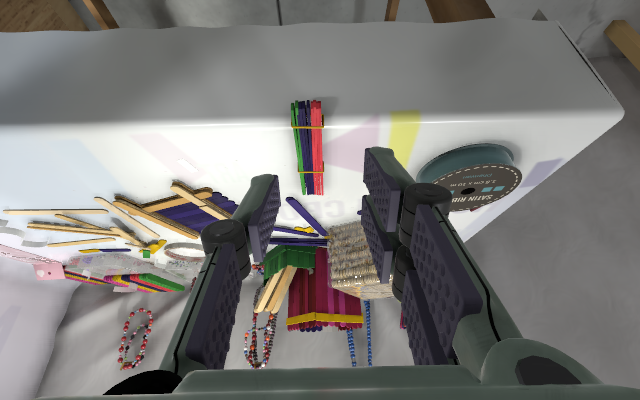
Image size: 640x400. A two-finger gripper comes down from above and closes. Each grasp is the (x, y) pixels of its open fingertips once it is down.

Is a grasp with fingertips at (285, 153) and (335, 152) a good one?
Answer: Yes

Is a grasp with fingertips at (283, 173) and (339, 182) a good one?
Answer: Yes

